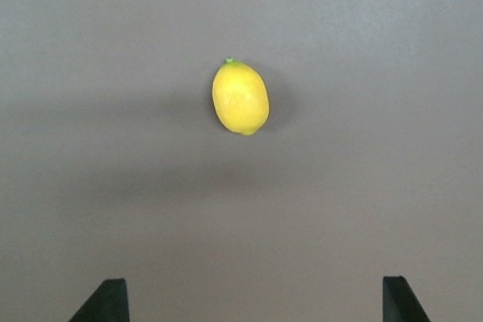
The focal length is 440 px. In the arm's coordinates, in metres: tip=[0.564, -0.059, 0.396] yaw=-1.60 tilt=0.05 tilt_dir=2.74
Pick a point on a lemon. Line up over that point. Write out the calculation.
Lemon: pixel (241, 101)
Going straight down, the gripper lands at: (279, 122)
Error right in the picture ≈ -0.040 m
Error up in the picture ≈ 0.034 m
Picture right, in the arm's axes = (cos(yaw), sin(yaw)) = (cos(-1.60), sin(-1.60)) = (-0.029, -1.000)
Picture up, in the arm's axes = (-sin(yaw), cos(yaw)) = (1.000, -0.029)
Move = error right × picture right + error up × picture up = -0.040 × (-0.029, -1.000) + 0.034 × (1.000, -0.029) = (0.035, 0.039) m
Goal = tip + move = (0.564, -0.059) + (0.035, 0.039) = (0.599, -0.020) m
Length of the move = √(0.035² + 0.039²) = 0.052 m
Lined up before moving (within 0.02 m)? 0.052 ≥ 0.02, so no
